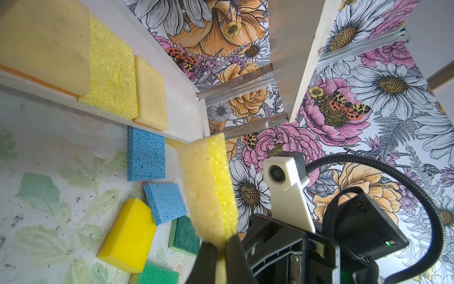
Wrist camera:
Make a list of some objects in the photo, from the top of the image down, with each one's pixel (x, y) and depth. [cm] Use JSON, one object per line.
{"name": "white shelf", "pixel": [187, 118], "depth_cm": 45.9}
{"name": "blue sponge", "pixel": [146, 159], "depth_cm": 32.5}
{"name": "blue sponge", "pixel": [166, 204], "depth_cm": 33.9}
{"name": "green sponge", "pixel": [183, 238], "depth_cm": 38.7}

